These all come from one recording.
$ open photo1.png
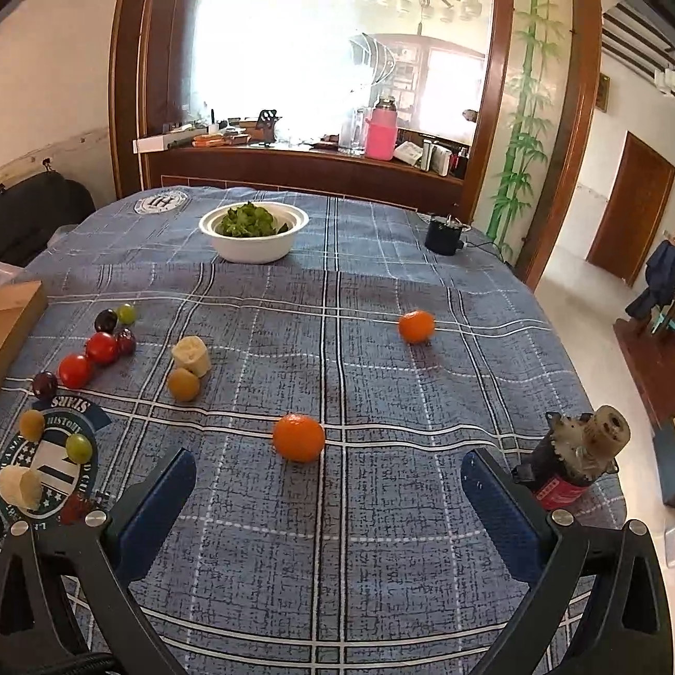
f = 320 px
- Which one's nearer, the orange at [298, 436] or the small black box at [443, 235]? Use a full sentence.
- In the depth comparison of the orange at [298, 436] and the small black box at [443, 235], the closer one is the orange.
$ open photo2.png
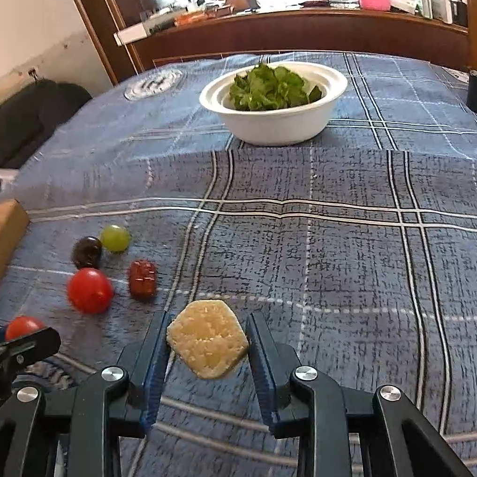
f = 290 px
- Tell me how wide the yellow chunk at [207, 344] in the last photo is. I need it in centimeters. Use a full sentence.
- A grasp on the yellow chunk at [207, 344] in the last photo requires a jaw opening of about 2.6 centimetres.
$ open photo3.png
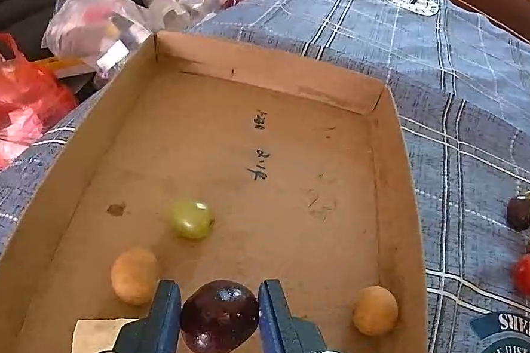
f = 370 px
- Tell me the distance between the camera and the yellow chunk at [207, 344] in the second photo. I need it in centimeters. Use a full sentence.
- The photo places the yellow chunk at [207, 344] in the second photo at a depth of 10.3 centimetres.
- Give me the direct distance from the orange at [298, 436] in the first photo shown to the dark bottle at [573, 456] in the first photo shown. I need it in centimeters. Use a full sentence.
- The vector from the orange at [298, 436] in the first photo shown to the dark bottle at [573, 456] in the first photo shown has a length of 19.3 centimetres.
